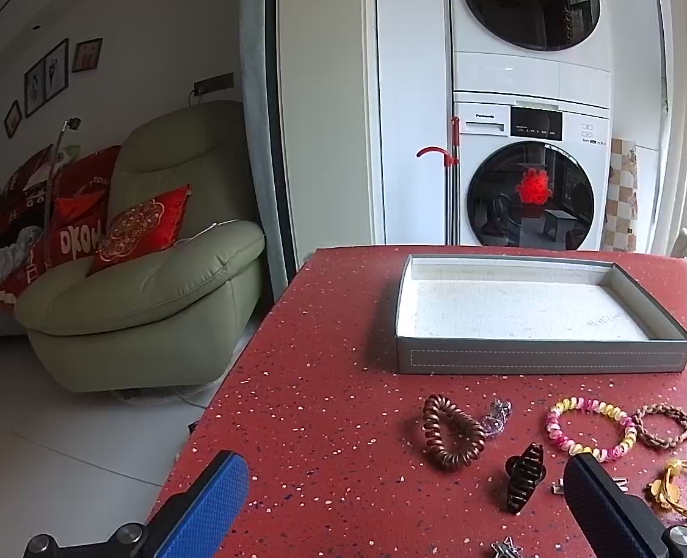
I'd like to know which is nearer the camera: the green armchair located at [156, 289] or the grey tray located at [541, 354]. grey tray
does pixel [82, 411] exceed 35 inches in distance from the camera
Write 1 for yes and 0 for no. 1
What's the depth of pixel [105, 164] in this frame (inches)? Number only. 65.3
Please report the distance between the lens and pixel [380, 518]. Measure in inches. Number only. 7.3
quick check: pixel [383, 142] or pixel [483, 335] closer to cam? pixel [483, 335]
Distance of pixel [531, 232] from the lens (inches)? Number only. 51.0
